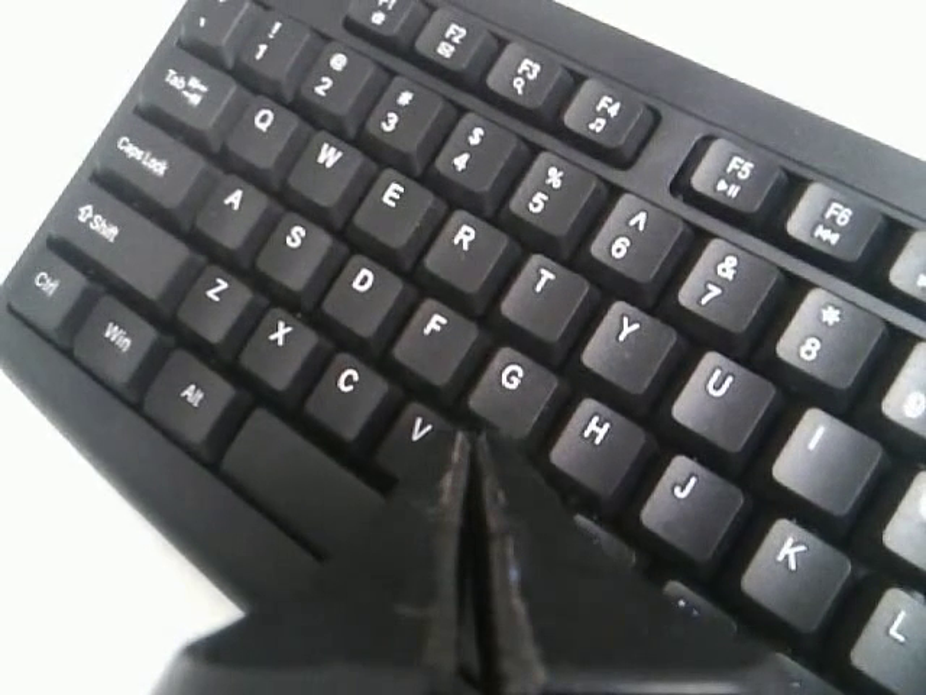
[INFO] the flat black plastic keyboard at (436, 326) L-R distance from jaws: left 0.7 cm
[INFO] the flat black plastic keyboard at (436, 326) distance along gripper axis: 3.5 cm
